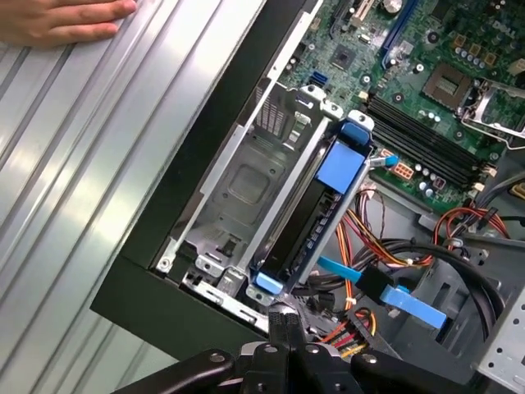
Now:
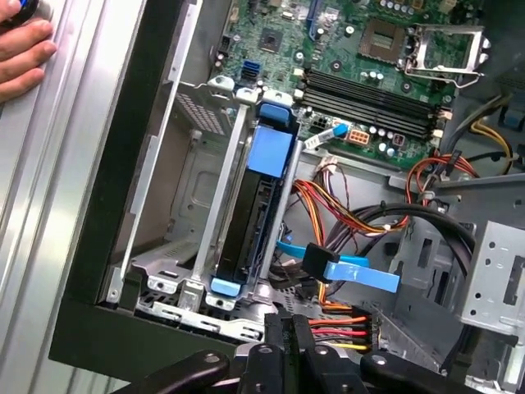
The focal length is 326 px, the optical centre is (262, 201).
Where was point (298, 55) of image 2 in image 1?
[365, 78]
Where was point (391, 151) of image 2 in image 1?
[430, 192]
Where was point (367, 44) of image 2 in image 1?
[433, 85]
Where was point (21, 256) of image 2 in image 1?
[50, 200]
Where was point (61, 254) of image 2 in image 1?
[88, 208]
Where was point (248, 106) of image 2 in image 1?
[331, 120]
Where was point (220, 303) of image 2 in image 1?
[258, 297]
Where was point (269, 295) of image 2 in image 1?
[288, 299]
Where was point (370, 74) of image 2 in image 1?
[428, 114]
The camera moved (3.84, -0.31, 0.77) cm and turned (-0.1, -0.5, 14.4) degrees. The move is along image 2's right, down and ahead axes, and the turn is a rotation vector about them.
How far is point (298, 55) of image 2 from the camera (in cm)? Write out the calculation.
Match in image 1: (365, 78)
Lens distortion: small
Without the rotation = (365, 78) rotated by (0.1, 0.5, -14.4) degrees = (334, 55)
Parallax in x = 334 - 298 = 36 px
Pixels from centre = 334 - 262 = 72 px
Depth = (focal length * move right - pixels from centre * move ahead) / parallax = (326 * 3.84 - 72 * 0.77) / 36 = (1251.84 - 55.44) / 36 = 1196.4 / 36 = 33.2 cm
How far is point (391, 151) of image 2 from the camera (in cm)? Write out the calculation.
Match in image 1: (430, 192)
Lens distortion: small
Without the rotation = (430, 192) rotated by (0.1, 0.5, -14.4) degrees = (426, 149)
Parallax in x = 426 - 391 = 35 px
Pixels from centre = 426 - 262 = 164 px
Depth = (focal length * move right - pixels from centre * move ahead) / parallax = (326 * 3.84 - 164 * 0.77) / 35 = (1251.84 - 126.28) / 35 = 1125.56 / 35 = 32.2 cm
